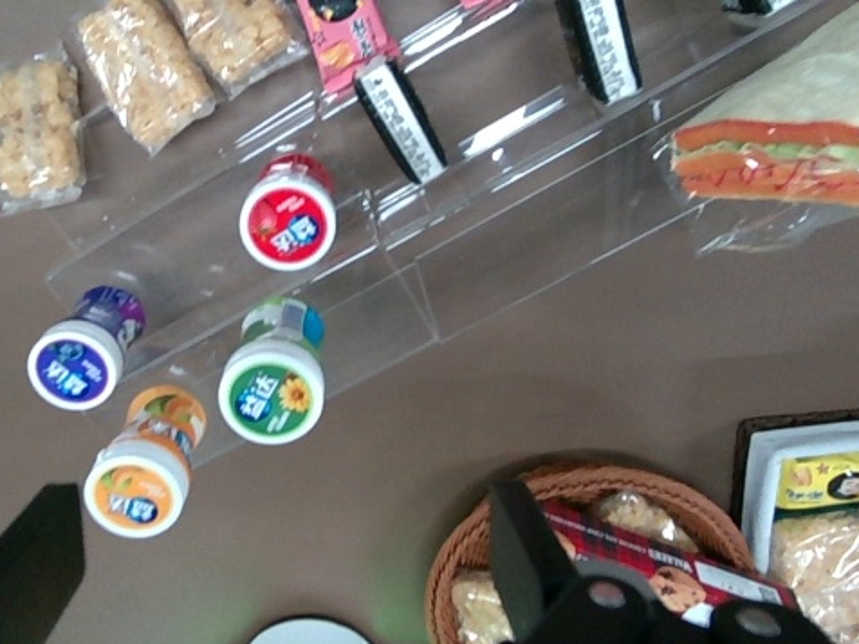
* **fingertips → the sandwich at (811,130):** 29.4 cm
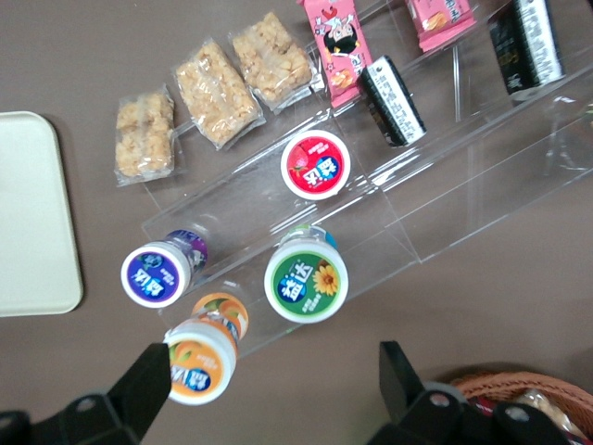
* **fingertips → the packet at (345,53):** 31.3 cm
